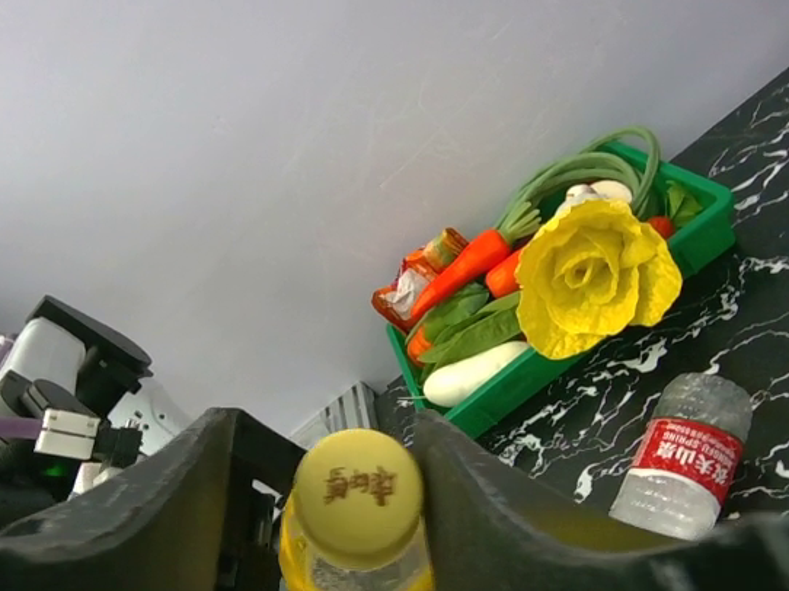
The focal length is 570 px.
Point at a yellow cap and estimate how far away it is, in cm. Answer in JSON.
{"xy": [357, 495], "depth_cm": 12.9}
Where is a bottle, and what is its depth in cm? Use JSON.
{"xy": [677, 482], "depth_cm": 40.7}
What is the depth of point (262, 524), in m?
0.281
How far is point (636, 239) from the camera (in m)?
0.473
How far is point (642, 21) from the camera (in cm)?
64.1
